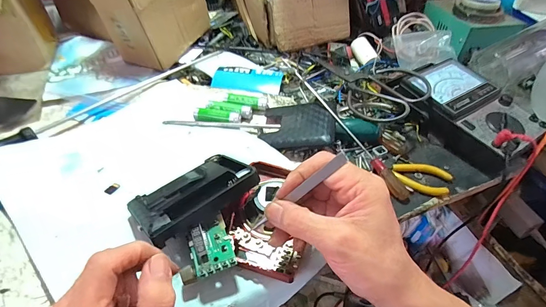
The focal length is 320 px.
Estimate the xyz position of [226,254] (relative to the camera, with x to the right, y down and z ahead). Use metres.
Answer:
(-0.041, 0.090, 0.287)

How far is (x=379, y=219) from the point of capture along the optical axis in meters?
0.233

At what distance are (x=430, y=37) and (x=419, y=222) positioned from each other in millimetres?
290

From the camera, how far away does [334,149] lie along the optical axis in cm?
41.5

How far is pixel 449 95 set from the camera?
414mm

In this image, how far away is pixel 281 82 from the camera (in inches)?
20.23

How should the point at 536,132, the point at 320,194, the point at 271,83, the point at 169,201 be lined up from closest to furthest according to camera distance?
the point at 320,194
the point at 169,201
the point at 536,132
the point at 271,83

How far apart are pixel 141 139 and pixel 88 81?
17.0 centimetres

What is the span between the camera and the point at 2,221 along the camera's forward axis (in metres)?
0.350

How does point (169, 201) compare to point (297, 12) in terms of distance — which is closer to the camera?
point (169, 201)

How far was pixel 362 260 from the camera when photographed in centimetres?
22.4

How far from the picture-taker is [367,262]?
22.4cm

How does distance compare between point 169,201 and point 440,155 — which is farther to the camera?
point 440,155

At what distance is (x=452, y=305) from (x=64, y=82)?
22.98 inches

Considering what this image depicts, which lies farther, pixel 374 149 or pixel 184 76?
pixel 184 76

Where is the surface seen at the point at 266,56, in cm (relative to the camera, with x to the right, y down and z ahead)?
(-1.1, -17.0, 56.6)

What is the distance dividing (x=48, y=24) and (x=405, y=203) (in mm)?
634

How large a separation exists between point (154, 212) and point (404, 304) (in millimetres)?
220

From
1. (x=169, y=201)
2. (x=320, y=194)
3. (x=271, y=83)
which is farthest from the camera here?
(x=271, y=83)

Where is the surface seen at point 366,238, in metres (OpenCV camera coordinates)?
(0.068, 0.061, 0.229)

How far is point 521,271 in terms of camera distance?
0.376 meters

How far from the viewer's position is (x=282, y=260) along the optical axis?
30.2 centimetres

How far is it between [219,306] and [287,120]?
23.7 cm
